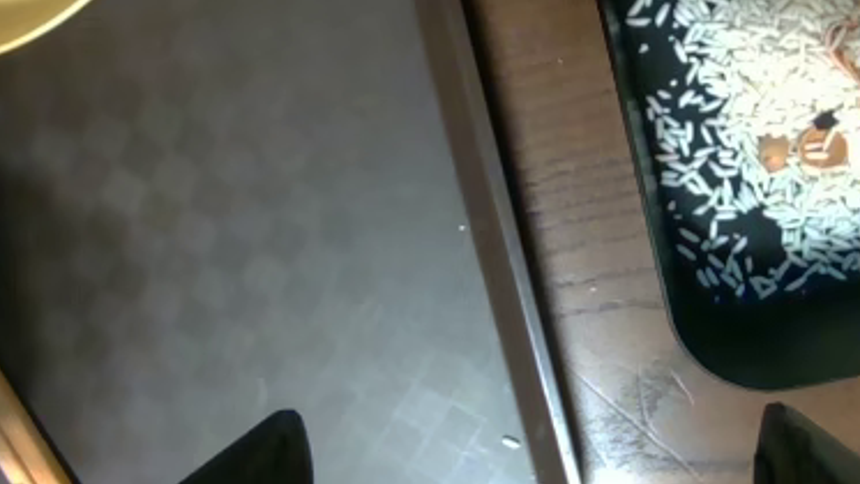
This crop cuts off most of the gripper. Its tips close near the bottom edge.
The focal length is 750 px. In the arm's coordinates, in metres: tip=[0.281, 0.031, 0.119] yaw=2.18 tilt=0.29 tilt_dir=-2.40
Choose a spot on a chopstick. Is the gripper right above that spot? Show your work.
Chopstick: pixel (14, 443)
Going straight down, the gripper lands at: (539, 255)
Error right in the picture ≈ -0.169 m
Error up in the picture ≈ -0.065 m
Picture right, in the arm's axes = (cos(yaw), sin(yaw)) = (cos(2.18), sin(2.18)) = (-0.572, 0.820)
Picture up, in the arm's axes = (-sin(yaw), cos(yaw)) = (-0.820, -0.572)
Move = error right × picture right + error up × picture up = -0.169 × (-0.572, 0.820) + (-0.065) × (-0.820, -0.572) = (0.150, -0.101) m
Target = tip + move = (0.281, 0.031) + (0.150, -0.101) = (0.431, -0.070) m
Length of the move = √(0.150² + (-0.101)²) = 0.181 m
Lined up (within 0.02 m)? 0.181 ≥ 0.02, so no
